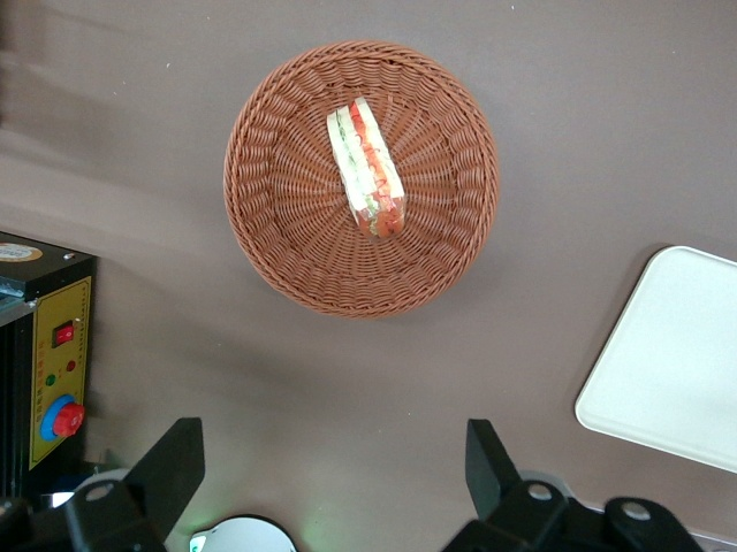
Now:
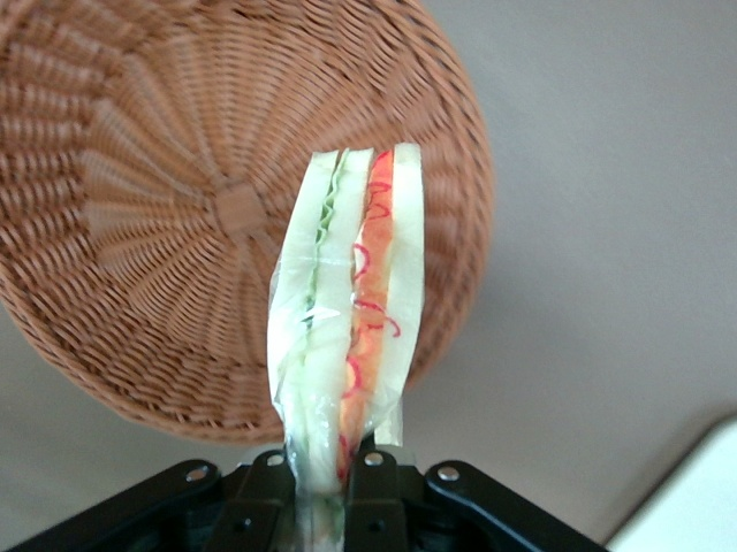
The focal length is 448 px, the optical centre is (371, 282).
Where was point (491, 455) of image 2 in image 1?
[524, 304]
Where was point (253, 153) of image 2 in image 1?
hidden
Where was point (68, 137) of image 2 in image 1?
[263, 170]
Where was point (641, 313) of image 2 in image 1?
[591, 200]
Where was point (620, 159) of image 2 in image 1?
[559, 117]
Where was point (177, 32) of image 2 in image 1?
[314, 102]
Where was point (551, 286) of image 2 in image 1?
[537, 196]
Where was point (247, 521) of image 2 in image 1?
on the gripper
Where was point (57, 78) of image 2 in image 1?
[261, 140]
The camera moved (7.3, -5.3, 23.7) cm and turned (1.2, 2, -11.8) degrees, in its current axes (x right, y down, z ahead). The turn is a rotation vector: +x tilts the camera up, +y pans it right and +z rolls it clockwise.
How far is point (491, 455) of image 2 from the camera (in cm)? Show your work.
Match in image 1: (524, 304)
Lens distortion: small
Corrected for the turn = (524, 304) rotated by (-1.2, -2, 11.8) degrees = (499, 342)
Shift in y = 342 − 455 = -113 px
Pixels from centre = 342 − 282 = 60 px
Depth = (focal length × move down − pixels from centre × move ahead) ÷ shift = (448 × (-5.3) − 60 × 23.7) ÷ (-113) = (-2374.4 − 1422) ÷ (-113) = -3796.4 ÷ (-113) = 33.6 cm
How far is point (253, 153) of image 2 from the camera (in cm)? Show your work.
Match in image 1: hidden, so can't triangulate
Depth ≈ 27.3 cm
